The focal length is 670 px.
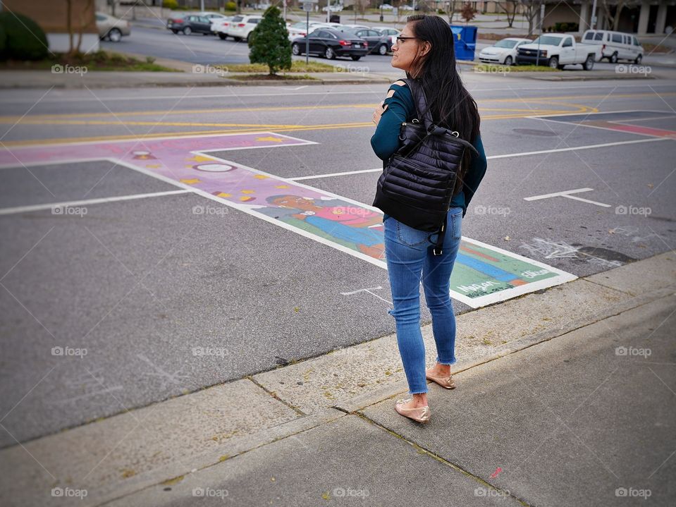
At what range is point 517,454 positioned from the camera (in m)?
3.24

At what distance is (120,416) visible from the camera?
2.14 meters

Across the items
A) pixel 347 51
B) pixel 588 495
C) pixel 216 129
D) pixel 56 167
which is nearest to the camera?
pixel 56 167

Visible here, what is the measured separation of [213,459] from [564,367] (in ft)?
7.51

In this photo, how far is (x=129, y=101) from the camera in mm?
1574

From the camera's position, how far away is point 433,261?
11.7 ft

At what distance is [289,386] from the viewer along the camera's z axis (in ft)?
12.6

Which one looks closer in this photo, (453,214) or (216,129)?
(453,214)

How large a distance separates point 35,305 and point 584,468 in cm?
266

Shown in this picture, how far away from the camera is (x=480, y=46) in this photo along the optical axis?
63.5 feet

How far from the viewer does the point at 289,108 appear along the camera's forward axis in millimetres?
14398

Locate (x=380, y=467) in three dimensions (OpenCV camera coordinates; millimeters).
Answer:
(194, 979, 3068)

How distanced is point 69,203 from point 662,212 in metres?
8.46

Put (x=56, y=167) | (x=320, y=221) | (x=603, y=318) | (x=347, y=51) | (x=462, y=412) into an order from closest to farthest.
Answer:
(x=56, y=167), (x=462, y=412), (x=603, y=318), (x=320, y=221), (x=347, y=51)

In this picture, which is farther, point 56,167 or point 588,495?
point 588,495

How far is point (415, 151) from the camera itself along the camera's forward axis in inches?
121

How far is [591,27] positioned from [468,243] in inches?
542

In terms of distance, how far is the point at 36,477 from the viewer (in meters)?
1.58

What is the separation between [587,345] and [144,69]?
12.3ft

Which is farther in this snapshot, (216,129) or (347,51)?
(347,51)

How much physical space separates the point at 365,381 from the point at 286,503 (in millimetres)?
1319

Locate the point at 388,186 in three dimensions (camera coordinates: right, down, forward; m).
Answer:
(0.24, -0.32, 3.16)

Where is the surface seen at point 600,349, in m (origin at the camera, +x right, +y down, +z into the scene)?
(1.75, 0.64, 4.45)
